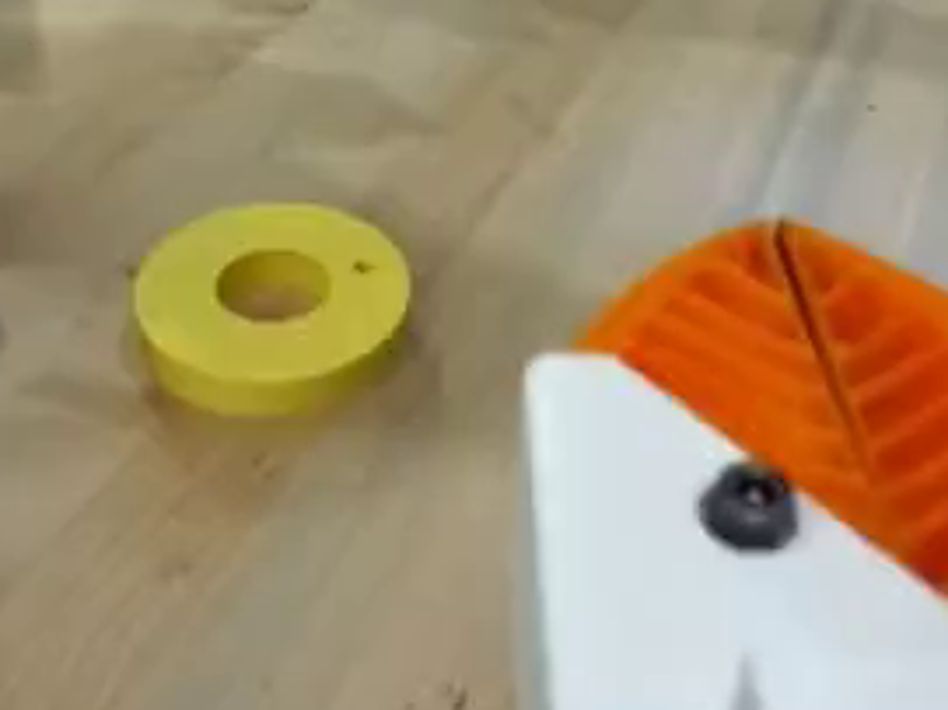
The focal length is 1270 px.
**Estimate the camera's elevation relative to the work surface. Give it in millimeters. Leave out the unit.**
285

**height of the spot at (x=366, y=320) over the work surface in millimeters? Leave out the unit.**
16

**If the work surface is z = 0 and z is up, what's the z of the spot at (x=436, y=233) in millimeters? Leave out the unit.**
0

